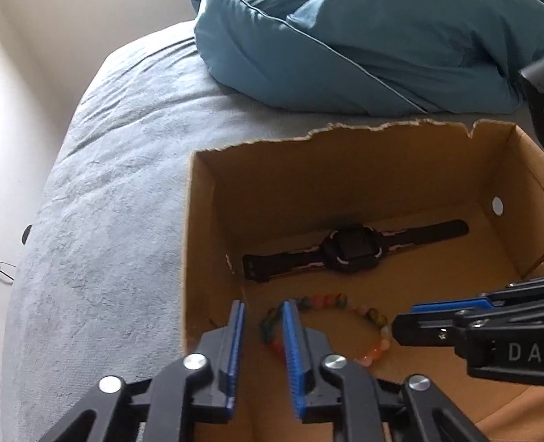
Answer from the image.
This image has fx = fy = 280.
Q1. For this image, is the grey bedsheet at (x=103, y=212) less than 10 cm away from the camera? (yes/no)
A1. no

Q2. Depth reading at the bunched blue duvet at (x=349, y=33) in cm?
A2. 31.0

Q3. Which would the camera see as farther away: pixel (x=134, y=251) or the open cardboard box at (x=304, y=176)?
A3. pixel (x=134, y=251)

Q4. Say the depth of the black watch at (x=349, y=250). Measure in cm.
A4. 22.5

